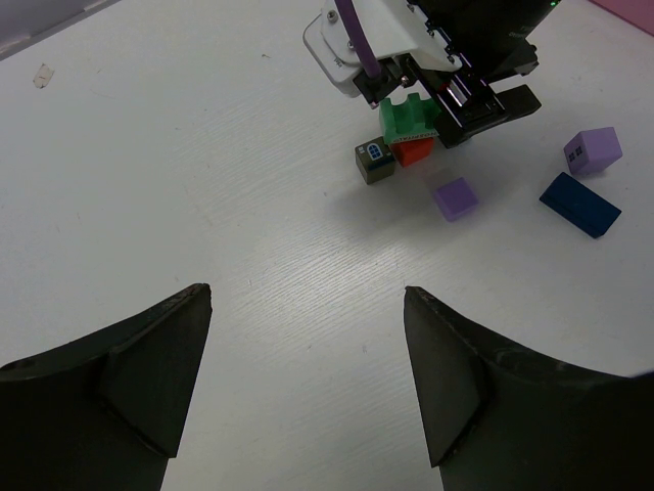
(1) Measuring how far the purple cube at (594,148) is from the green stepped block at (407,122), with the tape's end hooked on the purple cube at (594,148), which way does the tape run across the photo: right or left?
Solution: Left.
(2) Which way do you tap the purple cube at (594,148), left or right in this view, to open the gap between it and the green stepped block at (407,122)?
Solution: Right.
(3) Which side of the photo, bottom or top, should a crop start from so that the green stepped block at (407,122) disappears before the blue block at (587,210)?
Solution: Top.
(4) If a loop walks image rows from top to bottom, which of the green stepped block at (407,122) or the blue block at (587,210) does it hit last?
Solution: The blue block.
